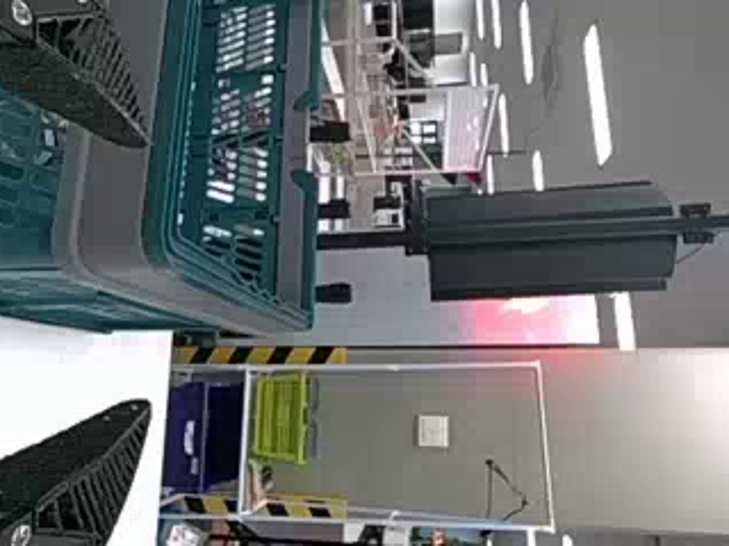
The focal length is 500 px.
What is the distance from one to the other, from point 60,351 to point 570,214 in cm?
133.1

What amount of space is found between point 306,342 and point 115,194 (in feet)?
6.678

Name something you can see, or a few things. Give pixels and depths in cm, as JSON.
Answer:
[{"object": "crate", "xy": [115, 217], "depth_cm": 23.8}]

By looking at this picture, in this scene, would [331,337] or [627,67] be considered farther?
[627,67]

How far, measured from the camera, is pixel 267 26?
614mm

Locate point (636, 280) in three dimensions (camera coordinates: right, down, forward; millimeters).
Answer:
(807, 24, 1491)

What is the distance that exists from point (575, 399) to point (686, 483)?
1.587 ft

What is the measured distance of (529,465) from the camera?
6.492 ft

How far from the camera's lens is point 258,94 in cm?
59.1

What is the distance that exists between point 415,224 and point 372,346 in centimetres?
86.8

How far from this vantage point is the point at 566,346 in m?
2.094

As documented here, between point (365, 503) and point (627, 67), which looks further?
point (627, 67)

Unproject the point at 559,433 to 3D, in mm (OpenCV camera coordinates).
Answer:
(775, 641, 1997)

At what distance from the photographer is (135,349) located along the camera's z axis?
63.2 cm

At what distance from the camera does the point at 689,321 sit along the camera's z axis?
281.2 centimetres

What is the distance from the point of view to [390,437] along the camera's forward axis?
2074mm

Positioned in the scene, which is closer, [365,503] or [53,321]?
[53,321]

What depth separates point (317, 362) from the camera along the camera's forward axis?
212.5 cm
